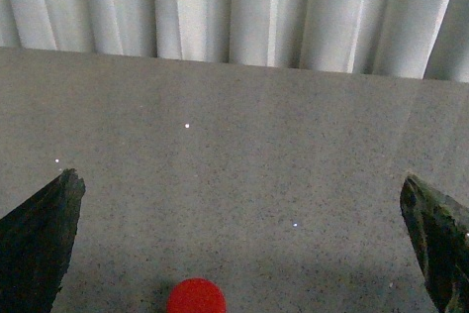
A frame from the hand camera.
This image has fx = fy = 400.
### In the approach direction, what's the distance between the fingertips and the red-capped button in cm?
Roughly 7.4 centimetres.

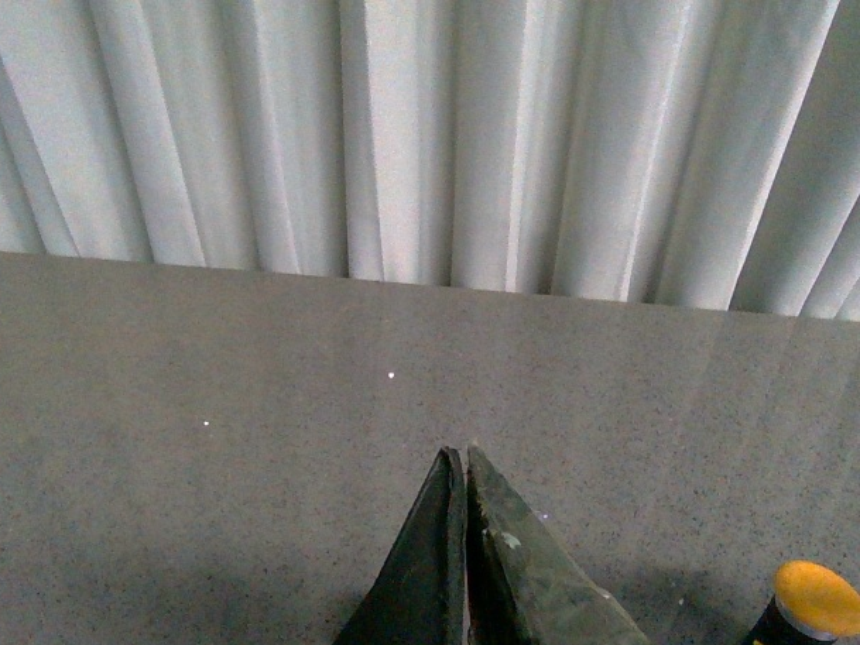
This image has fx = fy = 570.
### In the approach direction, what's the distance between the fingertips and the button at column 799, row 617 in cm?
Roughly 7.7 centimetres.

